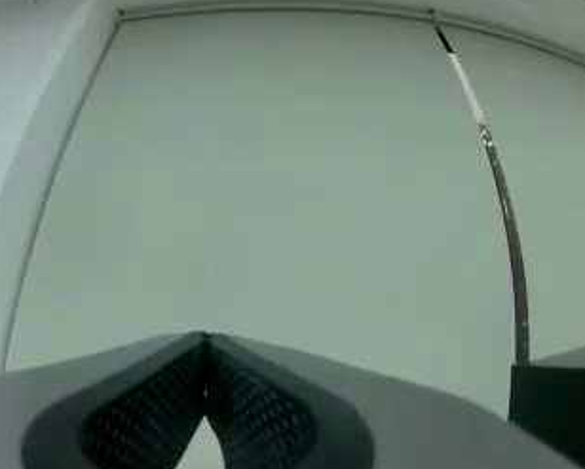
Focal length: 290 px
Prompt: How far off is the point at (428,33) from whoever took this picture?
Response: around 132.2 centimeters

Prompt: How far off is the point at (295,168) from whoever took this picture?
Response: around 98.4 centimeters

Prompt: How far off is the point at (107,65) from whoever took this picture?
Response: around 103.8 centimeters

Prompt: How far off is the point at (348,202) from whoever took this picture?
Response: around 97.2 centimeters

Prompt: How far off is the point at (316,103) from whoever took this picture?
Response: around 108.0 centimeters

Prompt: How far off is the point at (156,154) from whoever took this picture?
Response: around 93.4 centimeters

